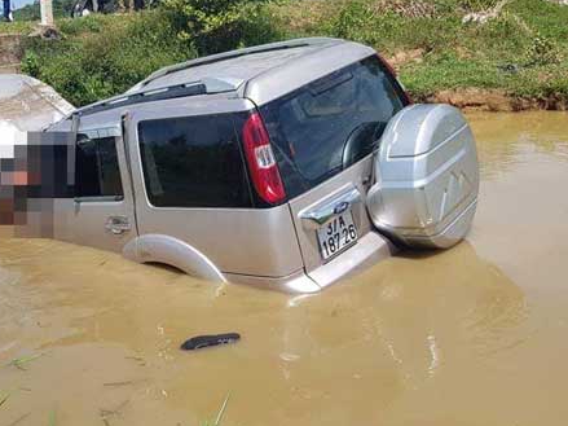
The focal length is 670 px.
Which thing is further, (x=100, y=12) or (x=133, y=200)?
(x=100, y=12)

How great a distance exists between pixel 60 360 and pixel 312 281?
145 cm

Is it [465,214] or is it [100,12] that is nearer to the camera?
[465,214]

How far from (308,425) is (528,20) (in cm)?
1639

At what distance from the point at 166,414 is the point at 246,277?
0.97 meters

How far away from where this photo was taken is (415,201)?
12.4 feet

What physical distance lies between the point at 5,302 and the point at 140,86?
1.79 m

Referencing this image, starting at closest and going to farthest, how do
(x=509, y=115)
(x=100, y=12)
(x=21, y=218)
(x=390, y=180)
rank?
(x=390, y=180) → (x=21, y=218) → (x=509, y=115) → (x=100, y=12)

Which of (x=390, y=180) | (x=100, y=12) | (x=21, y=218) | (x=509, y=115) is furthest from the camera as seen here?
(x=100, y=12)

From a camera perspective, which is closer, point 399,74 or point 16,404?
point 16,404

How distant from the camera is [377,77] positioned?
4.37 m

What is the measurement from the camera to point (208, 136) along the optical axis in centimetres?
377

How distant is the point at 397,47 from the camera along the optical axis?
14.8 meters

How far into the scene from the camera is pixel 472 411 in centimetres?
292

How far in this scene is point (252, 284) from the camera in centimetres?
380

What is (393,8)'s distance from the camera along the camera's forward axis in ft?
55.7

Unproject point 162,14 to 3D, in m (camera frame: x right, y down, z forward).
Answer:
(-2.43, -3.96, 13.11)

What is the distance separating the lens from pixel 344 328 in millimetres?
3687

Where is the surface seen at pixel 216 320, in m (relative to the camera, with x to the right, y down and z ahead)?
(-0.39, 0.61, 3.86)

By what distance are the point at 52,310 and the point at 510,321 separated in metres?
2.79

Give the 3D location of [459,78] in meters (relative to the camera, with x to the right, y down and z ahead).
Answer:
(2.89, -2.22, 11.13)

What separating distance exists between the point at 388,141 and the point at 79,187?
7.17 ft

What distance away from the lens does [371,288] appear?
3.97 meters
